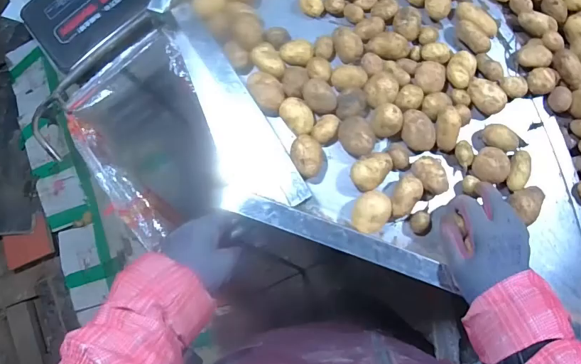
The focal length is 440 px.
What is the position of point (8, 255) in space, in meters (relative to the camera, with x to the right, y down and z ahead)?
(-0.940, 0.214, 1.225)

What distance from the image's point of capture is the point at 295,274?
1155 mm

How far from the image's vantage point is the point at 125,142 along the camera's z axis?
120.6 centimetres

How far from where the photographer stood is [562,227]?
491 millimetres

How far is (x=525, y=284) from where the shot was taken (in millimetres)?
377

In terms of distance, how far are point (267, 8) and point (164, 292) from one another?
381mm

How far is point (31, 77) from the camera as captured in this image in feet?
4.360

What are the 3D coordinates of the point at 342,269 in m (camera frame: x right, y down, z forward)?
(0.136, 0.222, 1.107)

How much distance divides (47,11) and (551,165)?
111.0 cm

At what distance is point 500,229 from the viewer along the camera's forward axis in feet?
1.336

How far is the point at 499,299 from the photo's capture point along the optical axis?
378 millimetres

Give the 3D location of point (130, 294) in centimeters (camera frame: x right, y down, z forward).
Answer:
(-15.8, 10.9, 40.2)

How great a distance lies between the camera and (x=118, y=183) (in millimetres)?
544

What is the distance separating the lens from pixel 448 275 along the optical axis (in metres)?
0.433

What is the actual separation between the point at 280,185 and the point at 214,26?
0.689 feet
